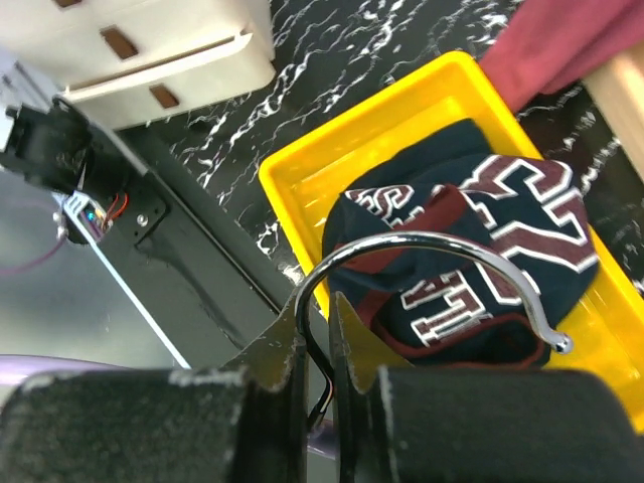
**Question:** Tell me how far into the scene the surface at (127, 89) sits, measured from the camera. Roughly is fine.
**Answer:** About 48 centimetres.

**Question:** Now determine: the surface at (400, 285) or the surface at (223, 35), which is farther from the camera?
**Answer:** The surface at (223, 35).

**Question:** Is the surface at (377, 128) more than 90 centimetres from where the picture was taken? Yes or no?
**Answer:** No.

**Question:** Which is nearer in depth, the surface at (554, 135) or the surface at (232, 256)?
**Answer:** The surface at (554, 135).

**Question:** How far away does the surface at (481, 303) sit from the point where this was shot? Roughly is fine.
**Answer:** About 31 centimetres.

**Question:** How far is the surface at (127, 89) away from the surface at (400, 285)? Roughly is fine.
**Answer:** About 42 centimetres.

